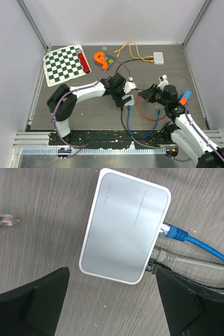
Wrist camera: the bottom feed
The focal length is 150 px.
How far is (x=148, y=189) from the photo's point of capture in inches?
5.33

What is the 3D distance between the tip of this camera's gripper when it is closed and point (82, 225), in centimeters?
6.0

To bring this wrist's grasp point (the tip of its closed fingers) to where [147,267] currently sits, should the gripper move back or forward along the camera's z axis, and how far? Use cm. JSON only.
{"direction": "forward", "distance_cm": 1.9}

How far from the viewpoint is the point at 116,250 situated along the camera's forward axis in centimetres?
15.2

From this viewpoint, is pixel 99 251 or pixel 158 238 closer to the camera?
pixel 99 251

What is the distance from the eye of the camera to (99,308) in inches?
7.94

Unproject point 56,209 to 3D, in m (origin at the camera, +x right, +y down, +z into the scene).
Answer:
(-0.058, -0.045, 0.160)

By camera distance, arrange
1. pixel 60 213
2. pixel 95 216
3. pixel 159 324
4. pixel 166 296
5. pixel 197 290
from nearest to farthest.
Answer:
pixel 197 290 < pixel 166 296 < pixel 95 216 < pixel 60 213 < pixel 159 324

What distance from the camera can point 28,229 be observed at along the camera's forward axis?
0.545 ft

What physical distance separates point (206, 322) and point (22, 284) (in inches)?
7.64

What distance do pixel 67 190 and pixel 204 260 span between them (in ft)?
0.59

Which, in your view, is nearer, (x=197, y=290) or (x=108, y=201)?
(x=197, y=290)

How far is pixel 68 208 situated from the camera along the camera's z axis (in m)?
0.16

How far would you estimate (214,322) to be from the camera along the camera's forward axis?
62mm

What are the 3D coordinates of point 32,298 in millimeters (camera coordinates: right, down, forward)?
(-45, 26, 85)

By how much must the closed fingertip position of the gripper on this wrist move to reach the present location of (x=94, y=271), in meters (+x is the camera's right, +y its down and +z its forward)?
(-0.018, 0.002, 0.010)

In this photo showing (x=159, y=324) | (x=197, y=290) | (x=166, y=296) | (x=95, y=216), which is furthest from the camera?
(x=159, y=324)

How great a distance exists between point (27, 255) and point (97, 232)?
0.09 meters

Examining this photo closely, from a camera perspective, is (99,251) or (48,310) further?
(99,251)

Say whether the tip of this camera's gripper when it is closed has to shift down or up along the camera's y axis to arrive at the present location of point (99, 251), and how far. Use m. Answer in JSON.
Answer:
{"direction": "up", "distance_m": 0.019}

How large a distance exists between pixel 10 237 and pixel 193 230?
0.21m

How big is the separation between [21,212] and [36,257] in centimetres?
5.1

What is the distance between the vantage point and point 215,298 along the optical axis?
0.234ft

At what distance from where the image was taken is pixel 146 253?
15.4cm

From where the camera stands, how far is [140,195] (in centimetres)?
13.7

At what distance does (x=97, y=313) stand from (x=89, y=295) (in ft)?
0.10

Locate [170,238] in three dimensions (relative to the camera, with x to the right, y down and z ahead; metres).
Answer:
(0.063, -0.015, 0.161)
